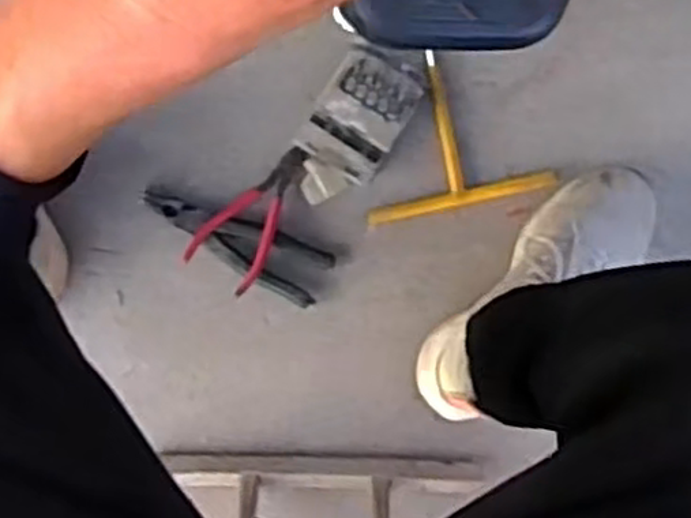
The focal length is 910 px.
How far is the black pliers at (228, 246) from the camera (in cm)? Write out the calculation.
Edges: (148, 187), (316, 303)
Physical size across the line of sight ~ 19.2 cm
Size in the image = sqrt((316 - 148)**2 + (303 - 187)**2) = 204 px
Distance = focal length * physical size / size in the image = 910 * 19.2 / 204 = 85.6 cm
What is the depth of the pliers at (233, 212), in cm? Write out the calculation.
Edges: (296, 150), (237, 297)
Physical size across the line of sight ~ 14.9 cm
Size in the image = sqrt((296 - 237)**2 + (297 - 150)**2) = 158 px
Distance = focal length * physical size / size in the image = 910 * 14.9 / 158 = 85.8 cm
